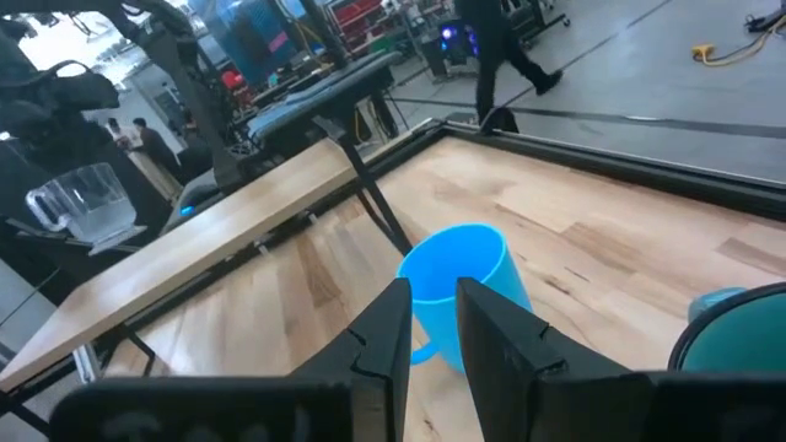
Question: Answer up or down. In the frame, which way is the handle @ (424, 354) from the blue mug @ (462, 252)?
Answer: down

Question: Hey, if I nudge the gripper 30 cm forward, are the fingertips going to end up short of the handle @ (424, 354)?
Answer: no

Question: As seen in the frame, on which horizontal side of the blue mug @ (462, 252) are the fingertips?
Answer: left

